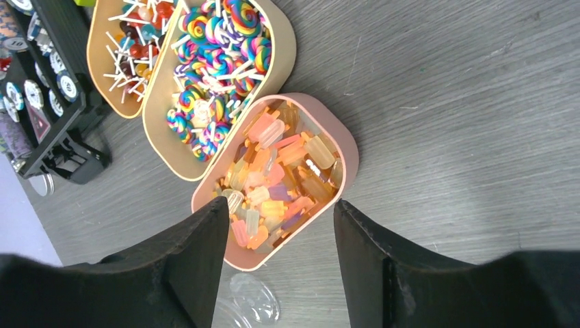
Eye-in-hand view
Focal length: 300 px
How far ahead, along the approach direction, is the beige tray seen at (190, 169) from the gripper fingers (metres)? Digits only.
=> 0.122
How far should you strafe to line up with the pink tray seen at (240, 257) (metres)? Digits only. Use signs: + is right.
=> -0.046
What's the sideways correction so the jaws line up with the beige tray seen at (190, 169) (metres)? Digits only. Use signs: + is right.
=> -0.100
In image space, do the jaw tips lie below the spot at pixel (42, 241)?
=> no
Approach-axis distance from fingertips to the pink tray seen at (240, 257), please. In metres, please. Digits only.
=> 0.048
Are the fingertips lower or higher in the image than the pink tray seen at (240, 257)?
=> higher
